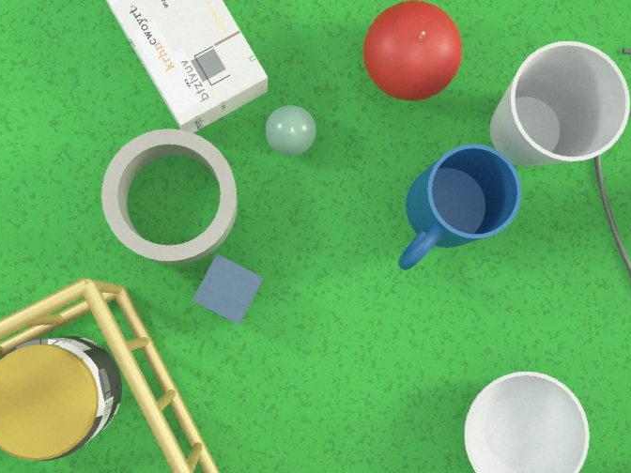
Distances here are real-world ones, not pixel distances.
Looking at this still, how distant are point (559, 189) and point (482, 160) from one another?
10.2 cm

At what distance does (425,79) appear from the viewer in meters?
0.660

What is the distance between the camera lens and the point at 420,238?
68.4cm

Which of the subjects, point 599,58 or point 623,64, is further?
point 623,64

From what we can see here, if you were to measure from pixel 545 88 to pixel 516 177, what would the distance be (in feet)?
0.376

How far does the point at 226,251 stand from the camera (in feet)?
2.293

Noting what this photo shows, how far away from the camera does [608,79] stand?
63.7 cm

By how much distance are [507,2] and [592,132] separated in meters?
0.144

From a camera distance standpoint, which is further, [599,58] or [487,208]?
[487,208]

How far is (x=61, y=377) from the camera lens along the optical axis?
1.914 feet

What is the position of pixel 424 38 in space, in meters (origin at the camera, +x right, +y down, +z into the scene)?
(0.081, -0.148, 0.651)

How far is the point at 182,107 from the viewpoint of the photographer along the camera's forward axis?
2.165 feet

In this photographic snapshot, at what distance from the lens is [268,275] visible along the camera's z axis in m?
0.700

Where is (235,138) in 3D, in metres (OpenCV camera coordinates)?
(-0.065, -0.079, 0.707)

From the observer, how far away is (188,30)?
0.665m

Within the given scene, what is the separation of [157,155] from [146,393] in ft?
0.703

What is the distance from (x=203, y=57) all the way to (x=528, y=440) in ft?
1.293

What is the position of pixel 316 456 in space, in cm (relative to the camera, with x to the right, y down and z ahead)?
(0.1, 17.4, 69.0)

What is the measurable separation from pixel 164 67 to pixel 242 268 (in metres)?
0.163

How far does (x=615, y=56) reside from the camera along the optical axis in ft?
2.411
